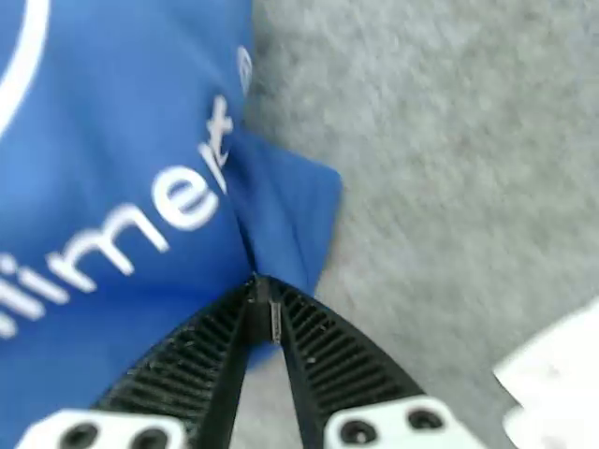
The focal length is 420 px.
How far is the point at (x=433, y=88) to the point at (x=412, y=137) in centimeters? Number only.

1.7

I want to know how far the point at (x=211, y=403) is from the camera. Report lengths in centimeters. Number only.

8.2

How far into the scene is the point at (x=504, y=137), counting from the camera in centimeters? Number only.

15.1

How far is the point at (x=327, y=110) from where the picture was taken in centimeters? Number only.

14.6

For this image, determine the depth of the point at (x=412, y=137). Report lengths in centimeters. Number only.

15.0

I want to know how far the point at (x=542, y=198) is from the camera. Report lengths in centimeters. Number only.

15.8

